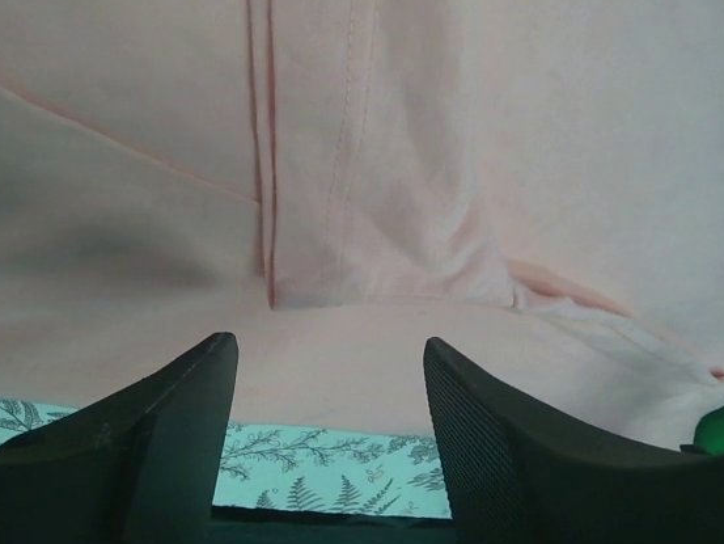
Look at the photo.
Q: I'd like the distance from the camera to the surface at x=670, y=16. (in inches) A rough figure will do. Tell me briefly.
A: From the viewpoint of this photo, the surface at x=670, y=16 is 7 inches away.
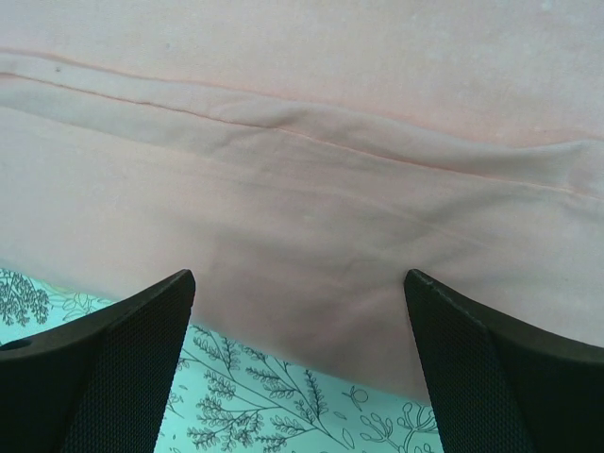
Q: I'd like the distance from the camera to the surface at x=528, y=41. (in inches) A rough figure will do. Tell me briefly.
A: From the viewpoint of this photo, the surface at x=528, y=41 is 5 inches away.
